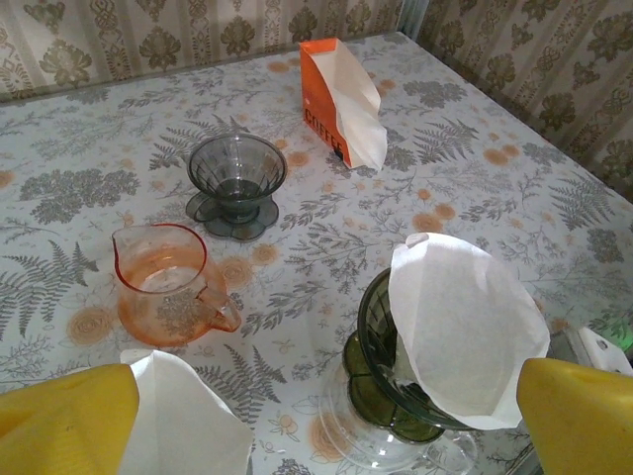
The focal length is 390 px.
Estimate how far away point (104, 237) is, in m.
0.432
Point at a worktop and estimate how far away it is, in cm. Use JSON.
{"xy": [98, 148], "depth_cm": 51.0}
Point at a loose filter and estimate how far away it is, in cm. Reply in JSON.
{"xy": [187, 425], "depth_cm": 19.0}
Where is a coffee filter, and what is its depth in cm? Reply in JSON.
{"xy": [465, 332], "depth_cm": 23.8}
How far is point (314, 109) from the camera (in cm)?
56.3
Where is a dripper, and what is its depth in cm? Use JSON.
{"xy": [374, 341], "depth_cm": 22.6}
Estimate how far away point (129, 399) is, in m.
0.091
